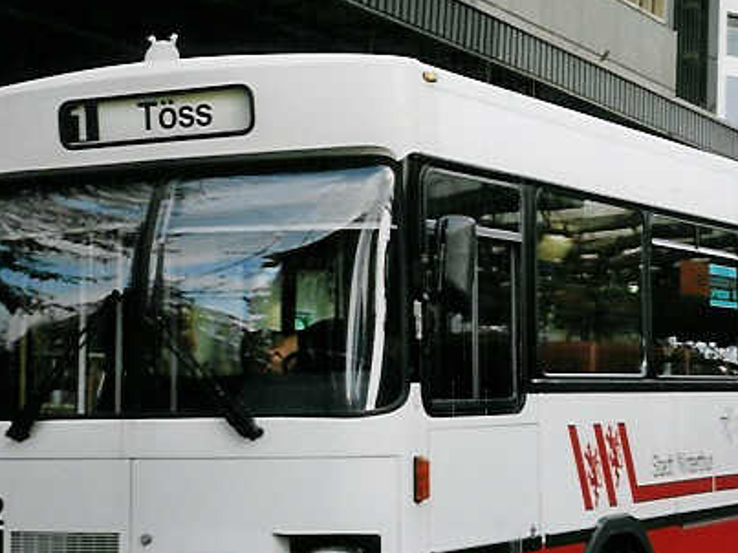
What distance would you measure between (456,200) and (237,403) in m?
1.33

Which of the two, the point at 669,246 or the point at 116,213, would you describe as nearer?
the point at 116,213

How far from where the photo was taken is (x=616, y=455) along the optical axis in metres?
8.87

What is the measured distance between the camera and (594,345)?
28.9 feet

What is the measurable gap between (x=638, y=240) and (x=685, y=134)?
562 inches

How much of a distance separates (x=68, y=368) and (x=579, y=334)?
2532 millimetres

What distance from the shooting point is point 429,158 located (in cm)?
749

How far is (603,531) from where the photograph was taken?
862 centimetres

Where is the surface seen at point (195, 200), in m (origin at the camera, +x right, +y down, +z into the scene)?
(-0.74, -0.32, 7.52)

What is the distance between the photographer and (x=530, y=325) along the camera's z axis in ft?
26.9

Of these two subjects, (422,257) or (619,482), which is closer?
(422,257)

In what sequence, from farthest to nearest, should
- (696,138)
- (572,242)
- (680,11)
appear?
(680,11)
(696,138)
(572,242)

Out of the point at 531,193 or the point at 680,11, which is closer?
the point at 531,193

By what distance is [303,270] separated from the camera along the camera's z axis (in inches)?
286

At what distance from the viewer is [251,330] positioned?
7283 millimetres

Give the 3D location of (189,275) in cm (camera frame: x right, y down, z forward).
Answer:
(-76, 0, 743)

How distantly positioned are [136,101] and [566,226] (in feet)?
7.31

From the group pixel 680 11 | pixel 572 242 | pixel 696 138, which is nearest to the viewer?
pixel 572 242

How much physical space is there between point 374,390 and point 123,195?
57.5 inches

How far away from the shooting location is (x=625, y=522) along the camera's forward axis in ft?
29.1

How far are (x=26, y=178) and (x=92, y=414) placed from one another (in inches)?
45.7

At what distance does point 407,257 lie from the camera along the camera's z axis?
7.28 metres

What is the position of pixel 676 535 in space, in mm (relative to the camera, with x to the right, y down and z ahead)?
(1665, 1402, 9478)
